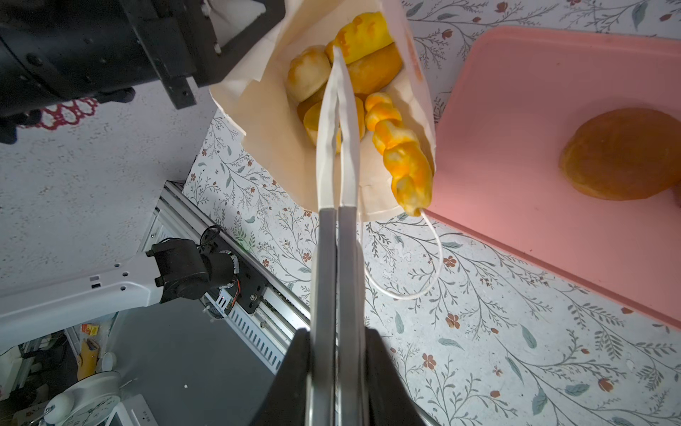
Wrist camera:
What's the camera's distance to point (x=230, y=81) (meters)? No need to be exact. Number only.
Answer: 0.18
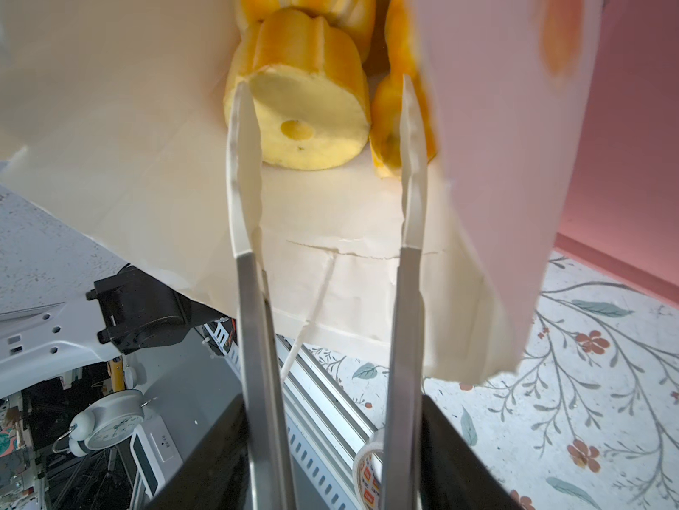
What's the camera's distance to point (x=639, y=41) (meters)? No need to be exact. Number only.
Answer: 0.16
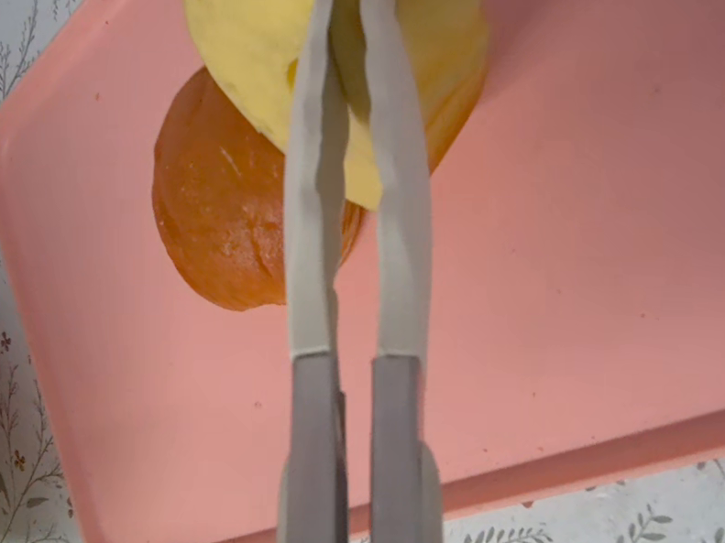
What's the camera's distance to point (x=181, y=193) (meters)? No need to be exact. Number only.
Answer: 0.23
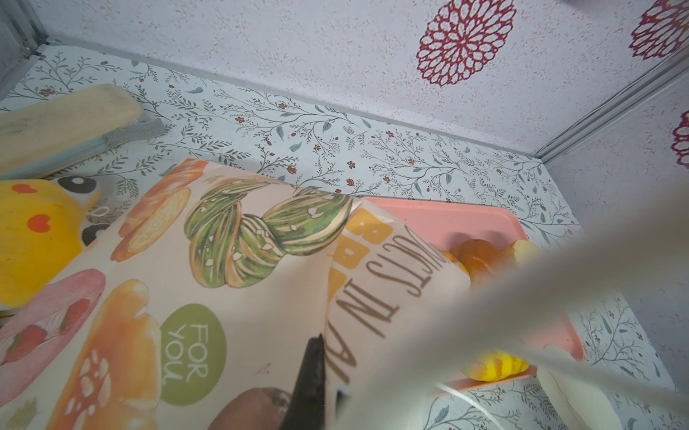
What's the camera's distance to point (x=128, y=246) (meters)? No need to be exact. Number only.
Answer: 0.14
